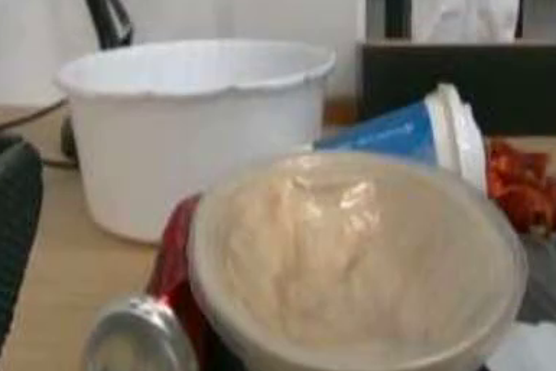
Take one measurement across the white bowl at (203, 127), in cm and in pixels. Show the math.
Actual span ≈ 18.0 cm
Edges: (80, 158), (324, 97)
Span in the image = √((324 - 80)² + (158 - 97)²) = 252 px
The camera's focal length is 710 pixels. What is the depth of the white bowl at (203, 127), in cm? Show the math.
Distance = focal length × actual span / span in the image = 710 × 18.0 / 252 = 50.7 cm
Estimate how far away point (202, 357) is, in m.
0.303
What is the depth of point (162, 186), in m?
0.487
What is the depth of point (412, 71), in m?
0.749
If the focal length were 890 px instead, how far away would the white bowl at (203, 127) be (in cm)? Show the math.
Distance = focal length × actual span / span in the image = 890 × 18.0 / 252 = 63.6 cm
